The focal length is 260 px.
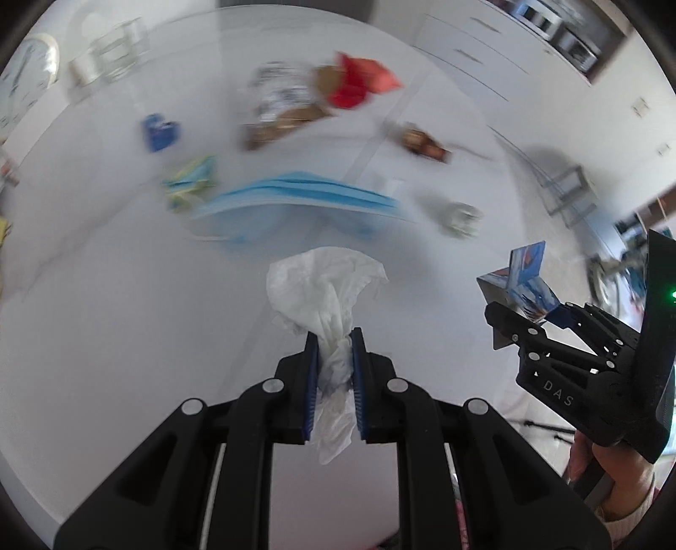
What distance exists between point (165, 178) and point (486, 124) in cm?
47.0

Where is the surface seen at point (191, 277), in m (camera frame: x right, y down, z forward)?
(-0.113, 0.001, 0.186)

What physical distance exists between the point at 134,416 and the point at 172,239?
15.7 cm

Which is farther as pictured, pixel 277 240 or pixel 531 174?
pixel 531 174

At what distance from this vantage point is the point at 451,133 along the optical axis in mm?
294

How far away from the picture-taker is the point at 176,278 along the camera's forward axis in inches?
7.23

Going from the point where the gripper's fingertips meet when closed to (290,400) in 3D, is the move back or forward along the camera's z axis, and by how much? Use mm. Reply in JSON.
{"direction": "back", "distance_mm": 58}

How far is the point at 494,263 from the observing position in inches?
9.45

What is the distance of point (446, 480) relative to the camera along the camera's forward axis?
0.128 feet

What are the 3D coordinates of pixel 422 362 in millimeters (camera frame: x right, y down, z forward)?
(73, 71, 197)

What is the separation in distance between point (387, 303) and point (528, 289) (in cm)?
11.4

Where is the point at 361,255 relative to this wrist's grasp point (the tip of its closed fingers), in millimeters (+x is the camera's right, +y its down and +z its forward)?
(15, -45, 6)

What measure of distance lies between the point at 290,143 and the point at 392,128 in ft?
0.416

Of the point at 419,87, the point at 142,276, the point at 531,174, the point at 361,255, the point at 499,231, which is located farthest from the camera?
the point at 531,174

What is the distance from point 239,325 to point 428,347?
152 mm

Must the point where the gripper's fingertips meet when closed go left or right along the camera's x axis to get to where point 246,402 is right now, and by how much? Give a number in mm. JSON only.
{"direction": "left", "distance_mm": 25}

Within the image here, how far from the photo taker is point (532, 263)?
146mm

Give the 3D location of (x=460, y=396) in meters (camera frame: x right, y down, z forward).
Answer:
(0.112, 0.107, 0.193)

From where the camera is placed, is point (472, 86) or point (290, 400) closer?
point (290, 400)

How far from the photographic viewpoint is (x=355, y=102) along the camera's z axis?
0.261 metres

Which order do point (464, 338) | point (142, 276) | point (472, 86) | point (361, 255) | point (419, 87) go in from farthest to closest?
point (472, 86), point (419, 87), point (464, 338), point (142, 276), point (361, 255)

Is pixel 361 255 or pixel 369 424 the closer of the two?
pixel 369 424

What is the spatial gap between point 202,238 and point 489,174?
344 mm

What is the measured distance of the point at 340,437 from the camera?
0.335 feet

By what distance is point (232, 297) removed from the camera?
0.616 feet

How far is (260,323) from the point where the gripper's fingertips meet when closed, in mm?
78

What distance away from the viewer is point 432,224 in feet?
0.780
